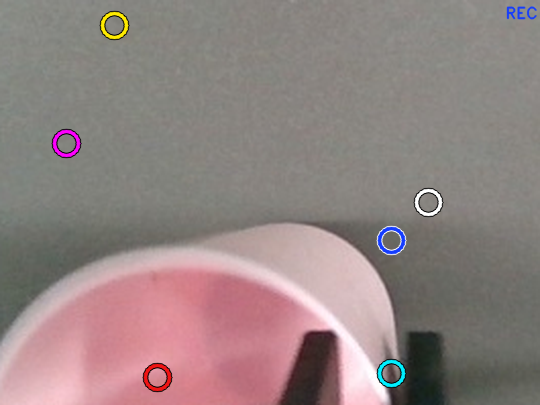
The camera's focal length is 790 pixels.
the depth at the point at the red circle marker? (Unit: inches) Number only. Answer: 7.9
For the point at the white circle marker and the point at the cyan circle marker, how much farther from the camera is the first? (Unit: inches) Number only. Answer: 1.9
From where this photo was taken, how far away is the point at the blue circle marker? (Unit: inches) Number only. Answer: 8.6
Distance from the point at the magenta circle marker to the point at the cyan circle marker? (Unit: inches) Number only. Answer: 4.3
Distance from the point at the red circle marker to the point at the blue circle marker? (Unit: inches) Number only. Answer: 2.7
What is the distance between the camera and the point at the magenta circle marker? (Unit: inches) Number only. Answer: 8.7
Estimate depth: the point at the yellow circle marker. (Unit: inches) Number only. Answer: 8.4
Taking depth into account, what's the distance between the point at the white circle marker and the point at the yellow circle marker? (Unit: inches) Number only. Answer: 3.8
